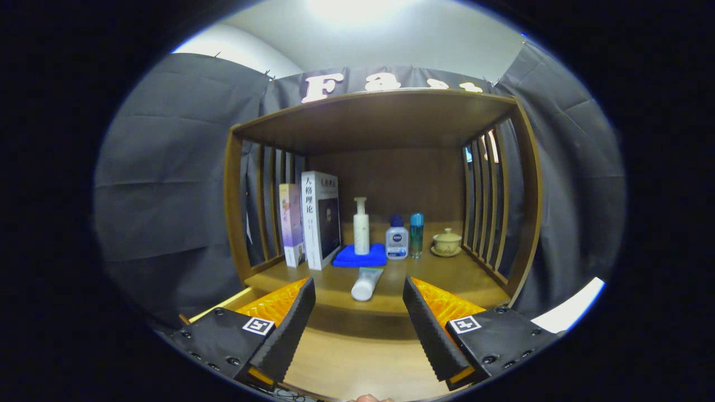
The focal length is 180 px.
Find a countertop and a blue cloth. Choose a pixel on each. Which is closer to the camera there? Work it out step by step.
Countertop: at (447, 279), depth ≈ 33.0 cm
Blue cloth: at (349, 257), depth ≈ 44.2 cm
Depths: 33.0 < 44.2
Closer: countertop
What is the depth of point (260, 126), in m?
0.292
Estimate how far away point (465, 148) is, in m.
0.466
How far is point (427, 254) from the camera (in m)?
0.491
